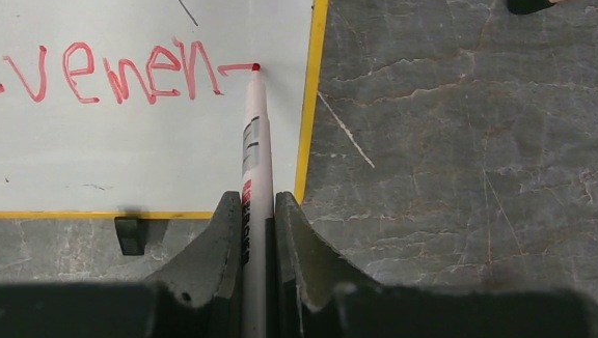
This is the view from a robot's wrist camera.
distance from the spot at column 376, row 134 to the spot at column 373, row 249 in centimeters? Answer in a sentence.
The estimated distance from the spot at column 373, row 249 to the spot at column 376, row 134 is 7.5 cm.
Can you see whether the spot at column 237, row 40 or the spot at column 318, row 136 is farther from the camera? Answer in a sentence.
Given the spot at column 237, row 40 and the spot at column 318, row 136, the farther one from the lens is the spot at column 318, row 136.
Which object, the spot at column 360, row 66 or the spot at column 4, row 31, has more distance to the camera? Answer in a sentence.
Seen from the camera, of the spot at column 360, row 66 and the spot at column 4, row 31 the further one is the spot at column 360, row 66.
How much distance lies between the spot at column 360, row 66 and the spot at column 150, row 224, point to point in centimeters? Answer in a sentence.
The Euclidean distance from the spot at column 360, row 66 to the spot at column 150, row 224 measures 17.2 cm.
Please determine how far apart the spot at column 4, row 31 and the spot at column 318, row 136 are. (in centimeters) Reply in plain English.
Straight-line distance, the spot at column 4, row 31 to the spot at column 318, row 136: 18.5 cm.
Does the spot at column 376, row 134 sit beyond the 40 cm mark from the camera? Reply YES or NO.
NO
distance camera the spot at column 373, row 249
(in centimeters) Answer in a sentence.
The spot at column 373, row 249 is at a depth of 29.9 cm.
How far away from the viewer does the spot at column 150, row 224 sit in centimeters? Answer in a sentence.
The spot at column 150, row 224 is at a depth of 28.2 cm.
